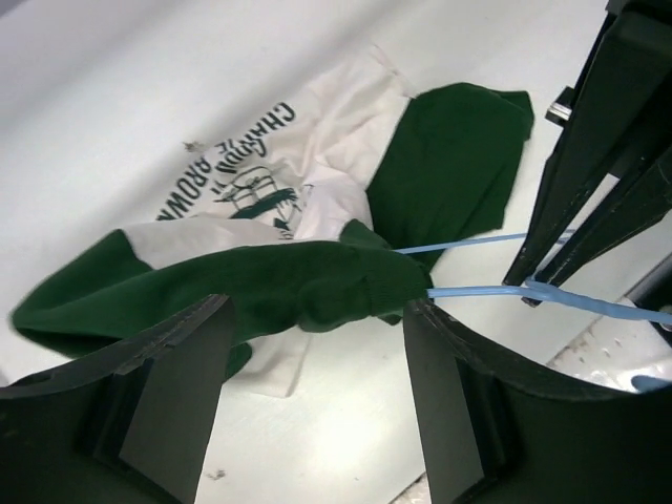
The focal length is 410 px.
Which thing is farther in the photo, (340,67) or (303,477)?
(340,67)

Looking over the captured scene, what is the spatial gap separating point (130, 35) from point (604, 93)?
0.505 meters

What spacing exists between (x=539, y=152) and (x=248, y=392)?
42.5cm

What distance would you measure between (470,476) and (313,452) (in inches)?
15.56

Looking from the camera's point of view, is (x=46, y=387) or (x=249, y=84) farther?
(x=249, y=84)

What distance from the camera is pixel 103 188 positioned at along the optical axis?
0.453 m

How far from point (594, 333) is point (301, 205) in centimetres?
35.5

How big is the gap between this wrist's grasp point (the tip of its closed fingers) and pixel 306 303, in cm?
2.7

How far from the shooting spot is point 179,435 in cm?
9.9

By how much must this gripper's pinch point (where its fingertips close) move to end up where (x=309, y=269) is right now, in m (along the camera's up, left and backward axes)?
(0.012, 0.005, -0.032)

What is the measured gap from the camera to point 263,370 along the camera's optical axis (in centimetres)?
44.0

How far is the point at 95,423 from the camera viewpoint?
0.212ft

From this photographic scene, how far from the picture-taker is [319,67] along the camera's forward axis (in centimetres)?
47.3

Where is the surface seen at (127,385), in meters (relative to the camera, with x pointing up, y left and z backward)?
(-0.023, 0.037, -0.075)

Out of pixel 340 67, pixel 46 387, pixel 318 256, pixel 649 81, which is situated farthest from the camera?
pixel 340 67

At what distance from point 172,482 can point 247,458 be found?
14.79 inches

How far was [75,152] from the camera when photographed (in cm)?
45.5

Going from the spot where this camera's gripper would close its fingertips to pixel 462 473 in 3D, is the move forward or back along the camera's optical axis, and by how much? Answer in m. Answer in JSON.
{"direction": "back", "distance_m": 0.066}

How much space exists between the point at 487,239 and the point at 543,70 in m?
0.217

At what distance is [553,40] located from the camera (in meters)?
0.485

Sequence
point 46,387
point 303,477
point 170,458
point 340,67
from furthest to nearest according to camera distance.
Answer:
point 340,67, point 303,477, point 170,458, point 46,387

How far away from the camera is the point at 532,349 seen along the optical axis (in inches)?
17.78

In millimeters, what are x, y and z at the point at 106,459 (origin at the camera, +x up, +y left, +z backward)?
(-34, 38, -68)

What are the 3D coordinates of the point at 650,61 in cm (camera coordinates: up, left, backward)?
(6.3, -10.2, -13.0)

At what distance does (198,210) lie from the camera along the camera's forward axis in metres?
0.450

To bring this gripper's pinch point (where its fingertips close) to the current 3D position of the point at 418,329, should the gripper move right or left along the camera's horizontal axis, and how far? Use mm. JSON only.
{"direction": "right", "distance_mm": 32}

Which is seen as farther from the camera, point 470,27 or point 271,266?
point 470,27
